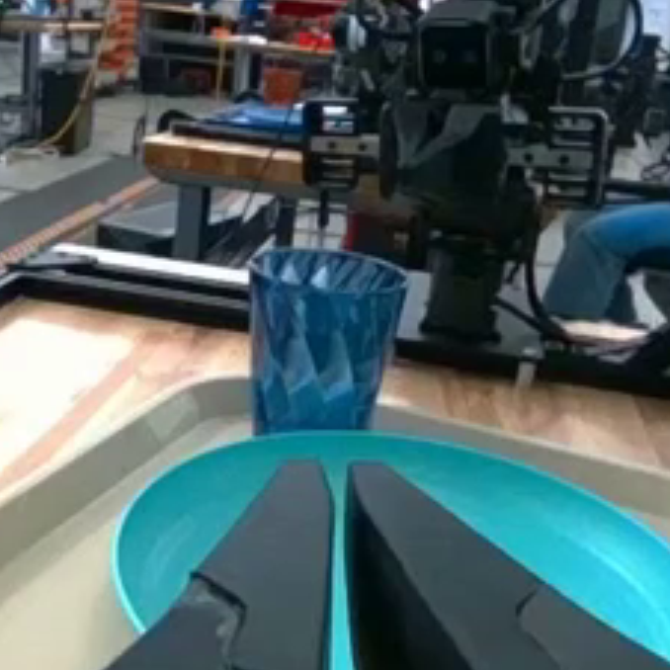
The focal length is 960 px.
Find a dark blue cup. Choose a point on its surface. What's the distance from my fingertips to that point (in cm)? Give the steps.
Where the fingertips would meet: pixel (359, 510), depth ≈ 11.0 cm
Dark blue cup: pixel (327, 292), depth ≈ 50.4 cm
Forward = object depth - fingertip depth = 50.4 - 11.0 = 39.4 cm
Right of the fingertips ≈ 2.0 cm
Down from the fingertips ≈ -4.6 cm
Straight-line distance = √(forward² + right² + down²) = √(39.4² + 2.0² + (-4.6)²) = 39.7 cm
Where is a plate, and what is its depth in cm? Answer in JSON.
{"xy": [603, 558], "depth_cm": 44.9}
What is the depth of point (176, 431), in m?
0.558
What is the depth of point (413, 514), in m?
0.089
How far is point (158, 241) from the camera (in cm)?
224.3
